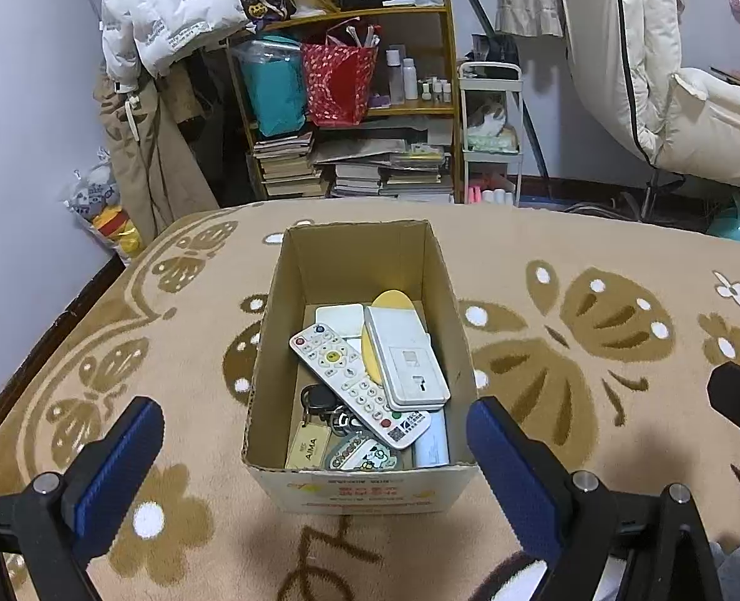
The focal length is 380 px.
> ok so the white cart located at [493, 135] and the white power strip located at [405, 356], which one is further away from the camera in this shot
The white cart.
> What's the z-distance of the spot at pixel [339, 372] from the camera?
About 12.6 inches.
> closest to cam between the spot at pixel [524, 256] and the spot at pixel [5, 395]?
The spot at pixel [524, 256].
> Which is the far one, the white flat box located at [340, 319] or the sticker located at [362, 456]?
The white flat box.
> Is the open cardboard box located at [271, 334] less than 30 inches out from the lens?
Yes.
